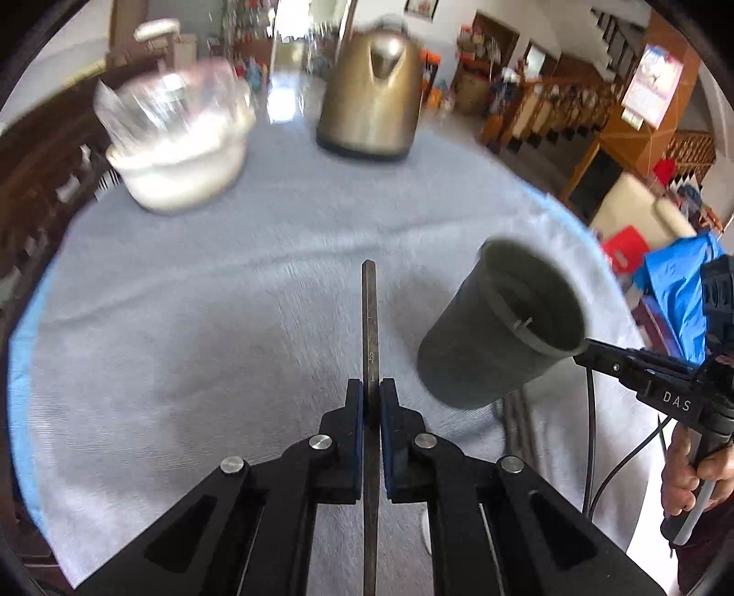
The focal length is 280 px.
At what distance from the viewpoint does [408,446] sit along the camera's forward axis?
0.244ft

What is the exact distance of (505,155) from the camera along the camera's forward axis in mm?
2263

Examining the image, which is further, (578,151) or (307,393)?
(578,151)

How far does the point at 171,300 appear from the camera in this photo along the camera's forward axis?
0.626 ft

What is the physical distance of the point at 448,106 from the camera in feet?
10.57

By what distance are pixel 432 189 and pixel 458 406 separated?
0.31 meters

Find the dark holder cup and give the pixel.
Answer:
[496,330]

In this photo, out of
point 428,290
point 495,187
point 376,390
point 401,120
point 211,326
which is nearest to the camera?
point 376,390

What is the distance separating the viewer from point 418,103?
329mm

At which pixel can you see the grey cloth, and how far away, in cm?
(184, 344), 17.4 cm

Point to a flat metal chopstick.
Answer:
(369, 321)

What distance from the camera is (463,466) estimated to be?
0.209 feet

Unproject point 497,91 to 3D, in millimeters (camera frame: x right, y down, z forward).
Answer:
(1332, -2278, 1947)

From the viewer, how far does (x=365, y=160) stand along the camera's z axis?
0.36m

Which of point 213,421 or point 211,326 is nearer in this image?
point 213,421

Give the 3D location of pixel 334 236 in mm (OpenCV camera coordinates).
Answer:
(-31, -76, 265)

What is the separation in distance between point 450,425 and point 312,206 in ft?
0.83

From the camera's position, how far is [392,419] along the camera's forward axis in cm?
8.7

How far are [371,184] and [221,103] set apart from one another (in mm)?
213

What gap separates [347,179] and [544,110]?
3.26 meters
